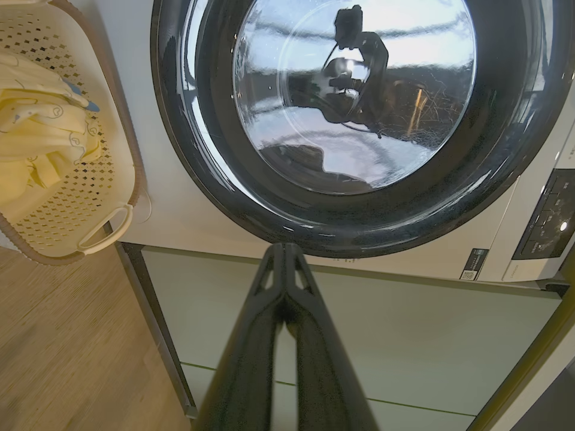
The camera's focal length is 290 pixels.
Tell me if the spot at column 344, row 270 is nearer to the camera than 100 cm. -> yes
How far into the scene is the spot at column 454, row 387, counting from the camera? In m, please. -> 0.616 m
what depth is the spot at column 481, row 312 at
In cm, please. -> 49.5 cm
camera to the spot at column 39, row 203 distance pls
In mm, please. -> 426 mm
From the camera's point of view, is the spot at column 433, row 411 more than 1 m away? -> no
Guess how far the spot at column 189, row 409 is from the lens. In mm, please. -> 1040 mm
